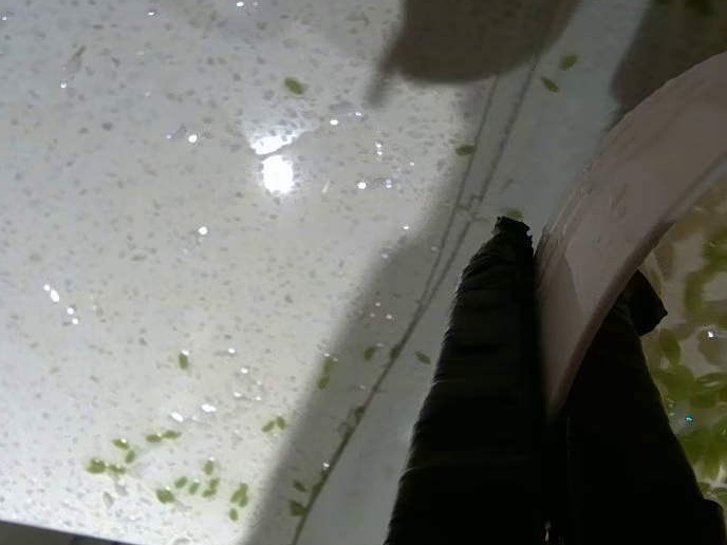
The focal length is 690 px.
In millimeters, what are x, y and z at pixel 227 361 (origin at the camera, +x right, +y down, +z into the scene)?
(-66, 44, 350)

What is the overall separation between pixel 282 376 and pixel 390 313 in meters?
0.064

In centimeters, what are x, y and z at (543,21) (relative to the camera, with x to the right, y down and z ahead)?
(7.9, -11.1, 29.8)

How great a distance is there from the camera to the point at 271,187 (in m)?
0.322

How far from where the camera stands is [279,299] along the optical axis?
13.40 inches

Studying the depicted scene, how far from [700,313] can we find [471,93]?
18.5 cm

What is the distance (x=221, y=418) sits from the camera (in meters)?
0.361

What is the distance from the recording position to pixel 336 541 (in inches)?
15.23

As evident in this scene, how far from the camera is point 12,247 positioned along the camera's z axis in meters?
0.327

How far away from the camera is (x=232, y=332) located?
345mm

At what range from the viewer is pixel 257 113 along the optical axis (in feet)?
1.021

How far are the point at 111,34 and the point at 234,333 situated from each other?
0.456ft

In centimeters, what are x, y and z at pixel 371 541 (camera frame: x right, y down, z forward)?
(0.5, 15.1, 38.3)

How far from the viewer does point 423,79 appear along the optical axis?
307 mm

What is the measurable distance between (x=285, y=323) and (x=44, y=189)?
4.63 inches

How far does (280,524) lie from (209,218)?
0.176 metres

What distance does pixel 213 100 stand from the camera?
12.17 inches

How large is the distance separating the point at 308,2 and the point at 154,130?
0.279 feet
